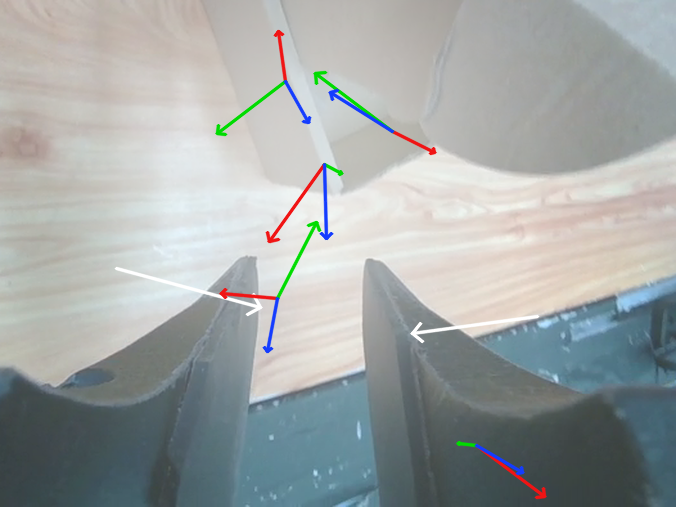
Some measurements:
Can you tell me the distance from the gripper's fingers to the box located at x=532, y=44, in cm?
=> 7.9 cm
